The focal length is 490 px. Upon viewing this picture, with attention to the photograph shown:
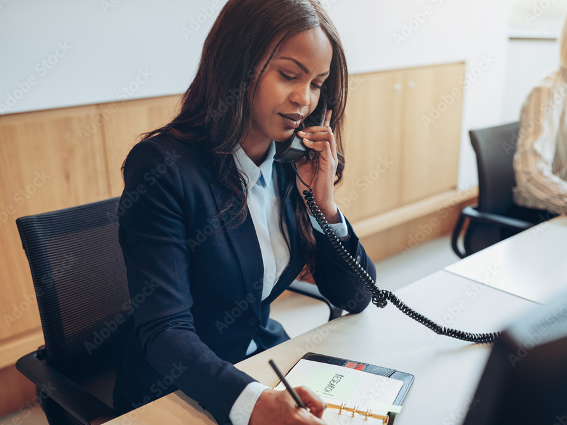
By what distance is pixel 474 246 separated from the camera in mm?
2155

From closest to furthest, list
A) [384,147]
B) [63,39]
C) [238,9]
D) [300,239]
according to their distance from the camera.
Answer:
1. [238,9]
2. [300,239]
3. [63,39]
4. [384,147]

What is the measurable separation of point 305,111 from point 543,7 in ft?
11.1

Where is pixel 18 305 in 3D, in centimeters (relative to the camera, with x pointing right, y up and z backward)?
(-100, -35, -186)

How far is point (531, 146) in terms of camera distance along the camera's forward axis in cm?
207

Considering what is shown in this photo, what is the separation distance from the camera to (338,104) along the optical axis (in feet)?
3.94

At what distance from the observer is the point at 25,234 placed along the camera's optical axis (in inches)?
41.9

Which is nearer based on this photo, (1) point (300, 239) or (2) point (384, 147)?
(1) point (300, 239)

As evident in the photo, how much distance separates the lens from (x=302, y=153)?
116cm

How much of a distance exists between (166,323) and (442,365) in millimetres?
533

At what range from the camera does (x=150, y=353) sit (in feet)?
2.98

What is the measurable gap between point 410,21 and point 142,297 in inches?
104

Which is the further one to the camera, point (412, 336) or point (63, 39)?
point (63, 39)

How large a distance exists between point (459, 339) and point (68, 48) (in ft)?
5.31

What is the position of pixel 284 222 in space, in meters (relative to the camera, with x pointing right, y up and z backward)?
(0.00, -0.02, -1.17)

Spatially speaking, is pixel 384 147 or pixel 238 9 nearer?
pixel 238 9

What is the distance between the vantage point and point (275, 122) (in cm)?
107

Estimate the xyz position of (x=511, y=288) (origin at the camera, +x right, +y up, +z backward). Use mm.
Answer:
(582, -195, -1257)

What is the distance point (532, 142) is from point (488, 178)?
0.24 m

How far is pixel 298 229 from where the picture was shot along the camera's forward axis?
3.93 feet

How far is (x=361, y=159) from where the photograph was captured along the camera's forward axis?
2910mm

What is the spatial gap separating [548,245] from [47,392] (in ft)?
4.66

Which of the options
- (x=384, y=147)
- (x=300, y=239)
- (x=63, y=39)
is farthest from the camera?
(x=384, y=147)
